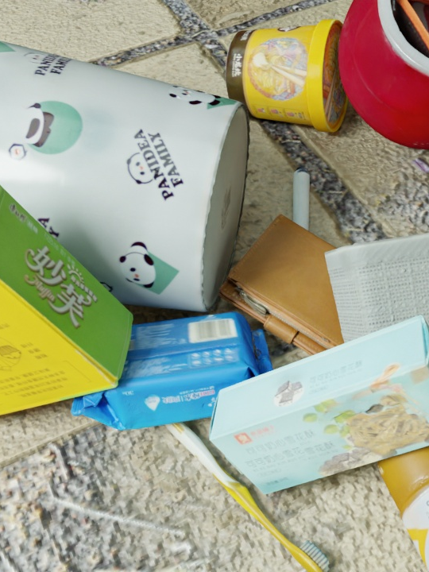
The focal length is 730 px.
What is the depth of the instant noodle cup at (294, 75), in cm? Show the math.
Opposite edges: (225, 75), (340, 75)
Actual size ≈ 12.7 cm
Size in pixels = 340 − 225 = 115 px
Depth = focal length × actual size ÷ size in pixels = 730 × 12.7 ÷ 115 = 80.6 cm
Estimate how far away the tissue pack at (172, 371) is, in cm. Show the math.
Opposite edges: (74, 399), (271, 369)
Actual size ≈ 16.2 cm
Size in pixels = √((271 − 74)² + (399 − 369)²) = 199 px
Depth = focal length × actual size ÷ size in pixels = 730 × 16.2 ÷ 199 = 59.4 cm
